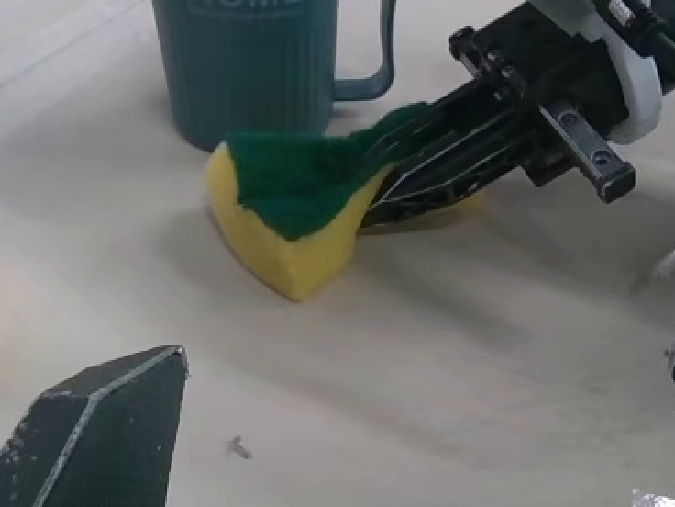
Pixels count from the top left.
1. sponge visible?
Yes
